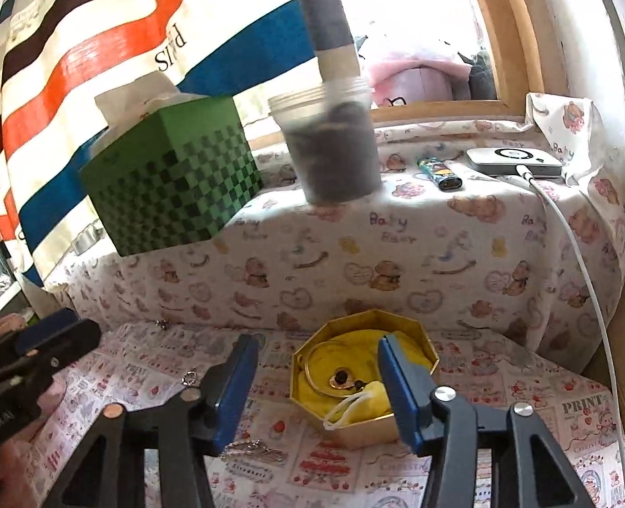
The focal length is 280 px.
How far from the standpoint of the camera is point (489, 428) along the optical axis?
0.059 metres

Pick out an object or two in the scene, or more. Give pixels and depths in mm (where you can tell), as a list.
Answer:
- octagonal gold box [363, 373]: 229 mm
- thin bangle [315, 370]

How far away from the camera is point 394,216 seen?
0.697 ft

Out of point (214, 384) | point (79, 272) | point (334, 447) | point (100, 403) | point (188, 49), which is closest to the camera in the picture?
point (214, 384)

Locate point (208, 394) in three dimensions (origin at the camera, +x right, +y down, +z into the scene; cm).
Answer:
(-3.3, 4.3, 7.5)

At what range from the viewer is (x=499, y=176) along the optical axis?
20.1 cm

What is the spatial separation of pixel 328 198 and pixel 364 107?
87mm

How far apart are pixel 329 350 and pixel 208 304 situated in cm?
17.9

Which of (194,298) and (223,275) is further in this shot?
(194,298)

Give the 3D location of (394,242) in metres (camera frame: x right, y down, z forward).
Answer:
(0.067, -0.010, 0.222)

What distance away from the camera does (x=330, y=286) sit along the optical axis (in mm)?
273

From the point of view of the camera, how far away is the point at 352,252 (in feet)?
0.798

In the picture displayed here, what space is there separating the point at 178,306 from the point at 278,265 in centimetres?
18.9

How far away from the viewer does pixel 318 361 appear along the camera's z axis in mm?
242

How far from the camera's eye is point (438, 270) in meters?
0.225

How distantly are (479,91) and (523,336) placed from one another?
0.332m

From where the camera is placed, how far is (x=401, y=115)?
1.013 ft

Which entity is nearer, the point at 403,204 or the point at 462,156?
the point at 403,204
